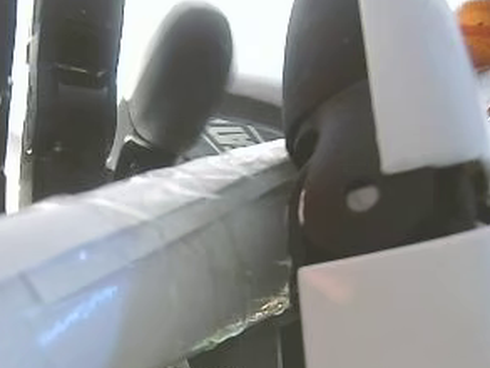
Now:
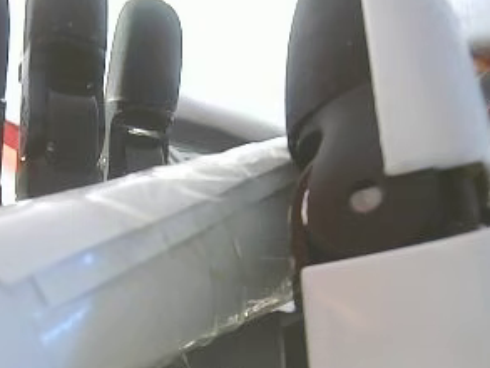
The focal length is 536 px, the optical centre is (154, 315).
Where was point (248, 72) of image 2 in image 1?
[268, 36]
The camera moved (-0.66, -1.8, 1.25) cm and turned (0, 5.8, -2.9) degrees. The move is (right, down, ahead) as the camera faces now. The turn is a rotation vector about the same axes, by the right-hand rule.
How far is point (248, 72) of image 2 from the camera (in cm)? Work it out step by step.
In image 1: (268, 36)
Lens distortion: too large to triangulate
Depth ≈ 21.6 cm
